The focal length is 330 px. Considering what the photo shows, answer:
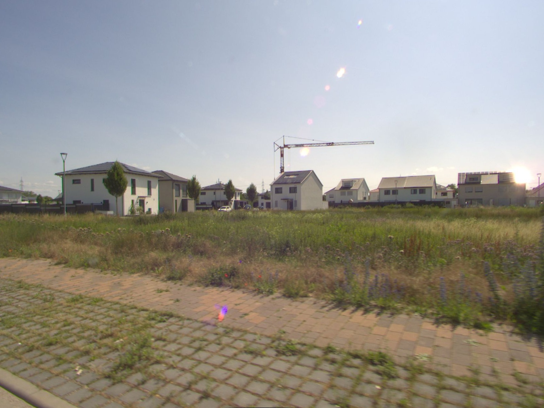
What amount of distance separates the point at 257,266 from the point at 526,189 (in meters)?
96.8

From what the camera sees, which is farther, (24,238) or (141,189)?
(141,189)

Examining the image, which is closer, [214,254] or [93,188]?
[214,254]

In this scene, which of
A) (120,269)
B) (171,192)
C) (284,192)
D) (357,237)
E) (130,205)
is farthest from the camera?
(284,192)

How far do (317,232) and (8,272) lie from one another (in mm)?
11590

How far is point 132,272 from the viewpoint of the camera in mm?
7052

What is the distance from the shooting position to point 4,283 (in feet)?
21.0

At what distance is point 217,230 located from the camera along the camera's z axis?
14541 millimetres

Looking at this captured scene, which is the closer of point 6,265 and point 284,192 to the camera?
point 6,265

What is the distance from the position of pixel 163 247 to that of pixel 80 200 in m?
46.4

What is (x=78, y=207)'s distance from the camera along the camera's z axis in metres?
44.3

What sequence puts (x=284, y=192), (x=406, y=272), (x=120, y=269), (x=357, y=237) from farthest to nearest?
(x=284, y=192) > (x=357, y=237) > (x=120, y=269) > (x=406, y=272)

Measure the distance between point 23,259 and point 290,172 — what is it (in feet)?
238

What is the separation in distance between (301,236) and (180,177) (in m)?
57.4

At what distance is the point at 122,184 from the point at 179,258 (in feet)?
92.8

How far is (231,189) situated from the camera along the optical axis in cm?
6408

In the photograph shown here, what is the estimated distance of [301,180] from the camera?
74030 mm

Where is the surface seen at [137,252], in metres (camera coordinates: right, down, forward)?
(-3.43, 1.19, 8.39)

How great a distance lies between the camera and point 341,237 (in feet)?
44.2

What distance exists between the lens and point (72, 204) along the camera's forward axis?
4443cm

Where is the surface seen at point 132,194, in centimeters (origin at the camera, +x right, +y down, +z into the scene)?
(-2050, -129, 4849)

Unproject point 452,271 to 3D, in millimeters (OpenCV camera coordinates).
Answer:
(3012, 1085, 5651)

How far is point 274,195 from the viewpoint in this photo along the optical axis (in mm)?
76231
